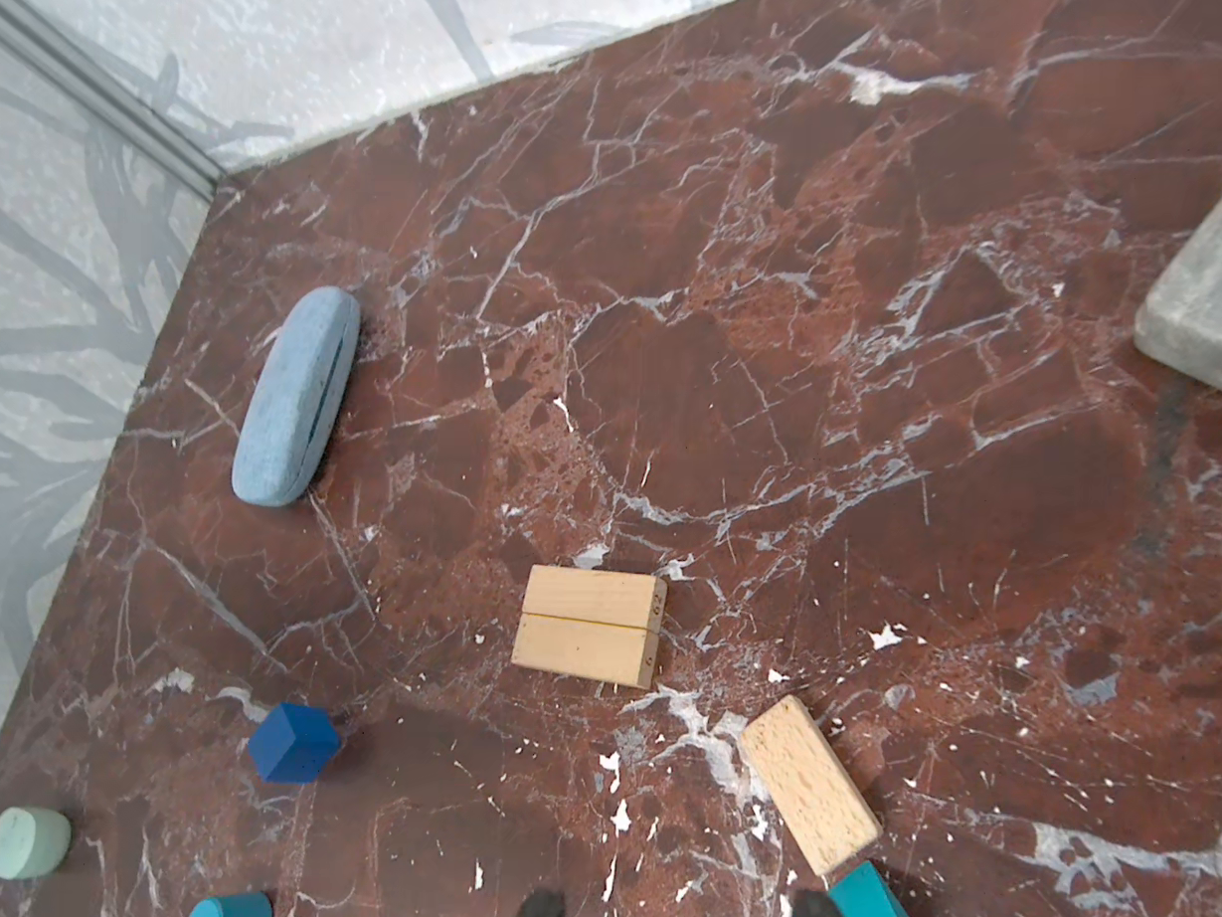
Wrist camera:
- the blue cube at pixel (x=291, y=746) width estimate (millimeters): 42
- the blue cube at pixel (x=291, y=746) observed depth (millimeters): 373
